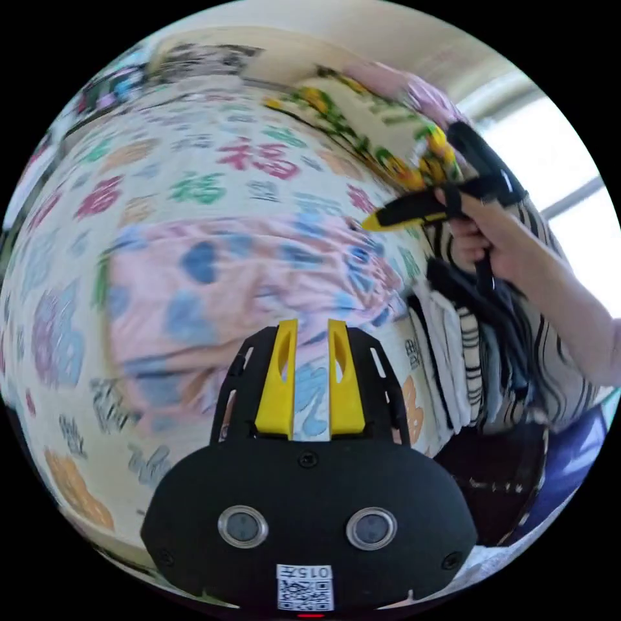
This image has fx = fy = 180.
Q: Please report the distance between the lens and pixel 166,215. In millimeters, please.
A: 236 mm
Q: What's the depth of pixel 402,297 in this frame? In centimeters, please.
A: 46.5 cm
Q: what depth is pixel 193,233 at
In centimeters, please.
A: 25.3 cm
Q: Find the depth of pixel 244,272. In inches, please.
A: 11.0 in
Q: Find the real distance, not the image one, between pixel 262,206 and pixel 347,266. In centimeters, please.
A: 22.5 cm
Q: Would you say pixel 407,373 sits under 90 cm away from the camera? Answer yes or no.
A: yes
